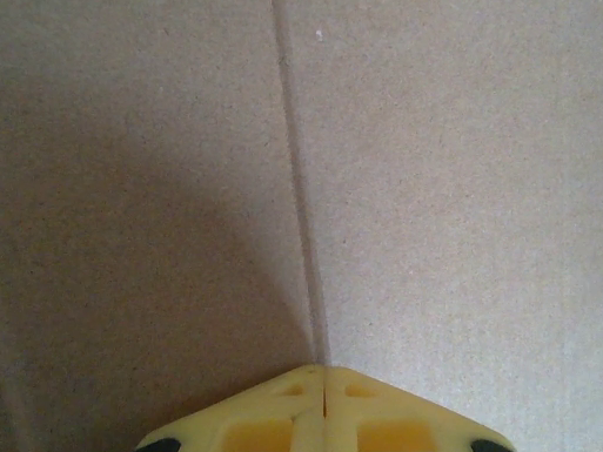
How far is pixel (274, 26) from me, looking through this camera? Maybe 3.2 inches.
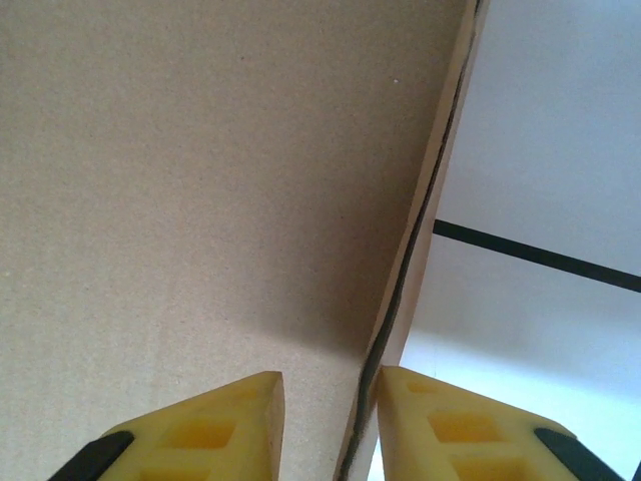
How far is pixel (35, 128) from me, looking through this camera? Maybe 4.7 inches.
